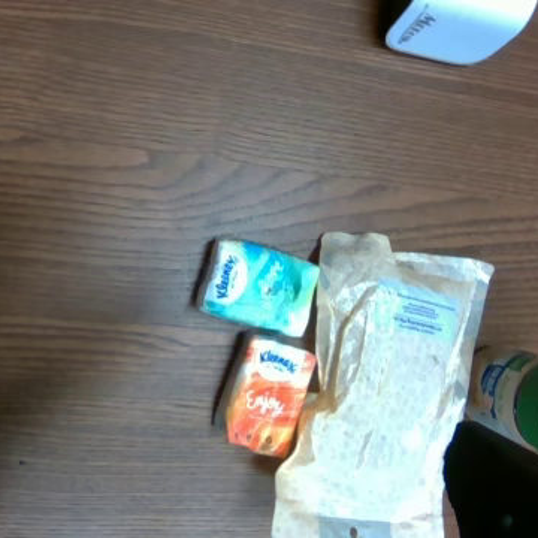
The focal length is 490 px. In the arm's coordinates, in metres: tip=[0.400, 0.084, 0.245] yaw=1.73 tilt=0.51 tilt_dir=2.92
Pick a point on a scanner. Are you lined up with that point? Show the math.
Scanner: at (458, 23)
Where the gripper would land: (136, 324)
Gap right in the picture ≈ 0.217 m
Gap up in the picture ≈ 0.213 m
Picture right, in the arm's axes = (cos(yaw), sin(yaw)) = (cos(1.73), sin(1.73)) = (-0.159, 0.987)
Picture up, in the arm's axes = (-sin(yaw), cos(yaw)) = (-0.987, -0.159)
Move = gap right × picture right + gap up × picture up = 0.217 × (-0.159, 0.987) + 0.213 × (-0.987, -0.159) = (-0.245, 0.180) m
Goal = tip + move = (0.400, 0.084) + (-0.245, 0.180) = (0.155, 0.264) m
Distance to move = √((-0.245)² + 0.180²) = 0.304 m
Lined up (within 0.02 m)? 0.304 ≥ 0.02, so no
